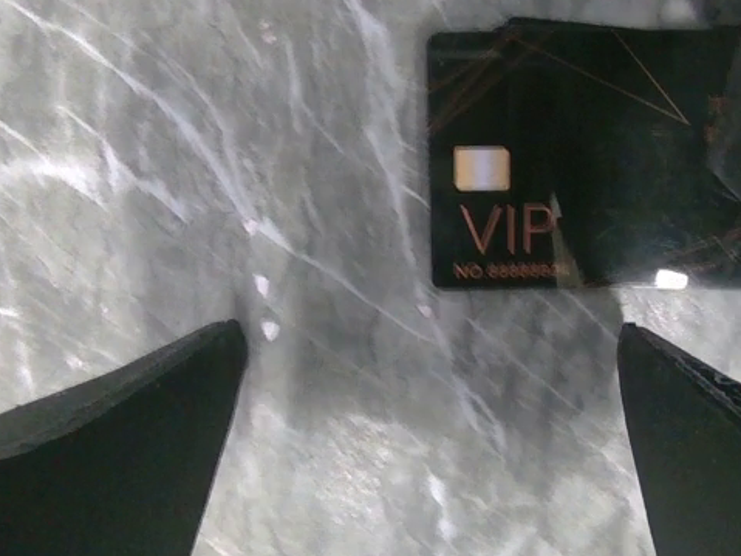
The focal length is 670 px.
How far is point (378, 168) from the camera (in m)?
0.146
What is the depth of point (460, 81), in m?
0.140
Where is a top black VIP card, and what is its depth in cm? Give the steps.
Location: (580, 200)
Edge pixels: (652, 283), (656, 31)
Apparent size = √((656 − 652)² + (283 − 31)²) = 252 px
True size ≈ 5.5 cm
Distance = focal length × true size / apparent size = 670 × 5.5 / 252 = 14.6 cm
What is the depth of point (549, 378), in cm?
15.8
